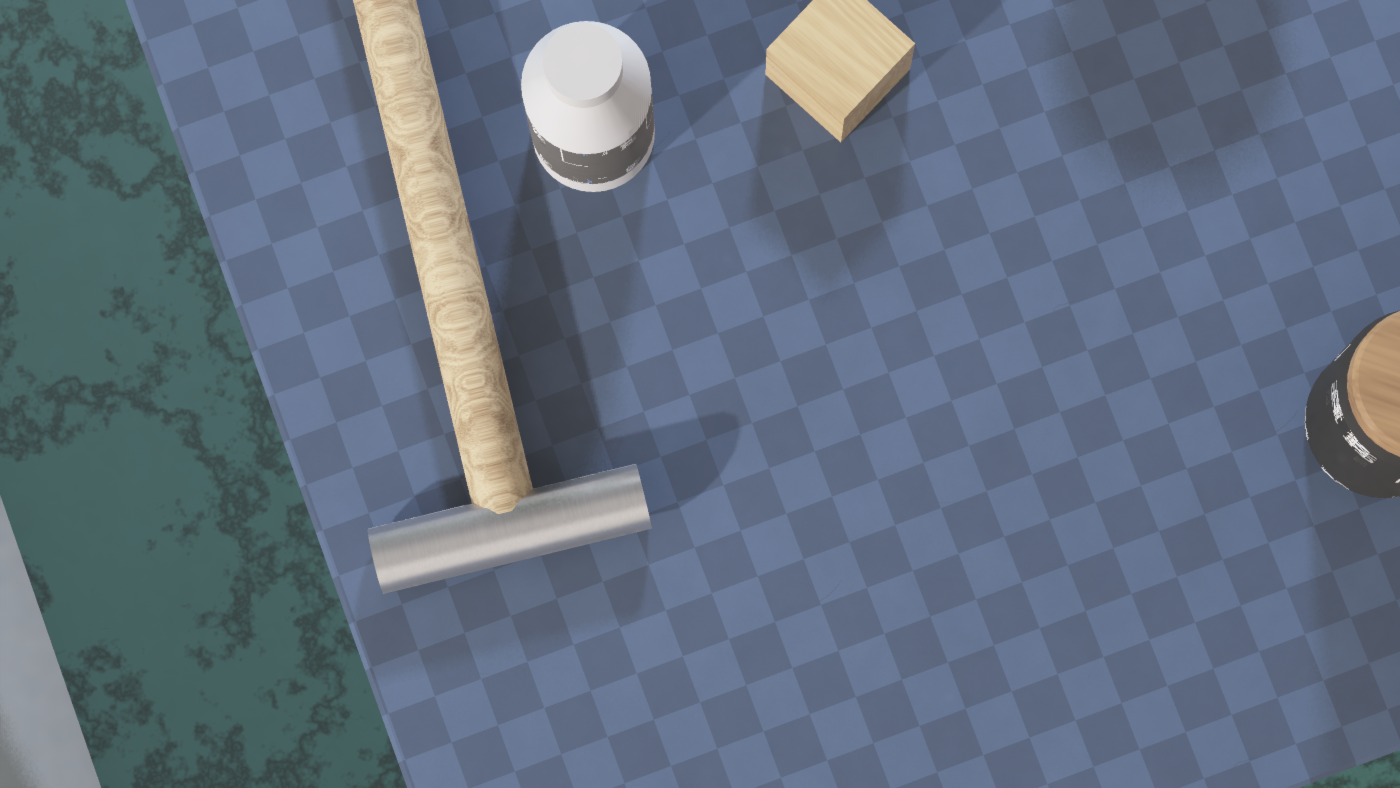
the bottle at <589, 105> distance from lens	141 cm
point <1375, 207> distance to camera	151 cm
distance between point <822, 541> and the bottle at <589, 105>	21 cm
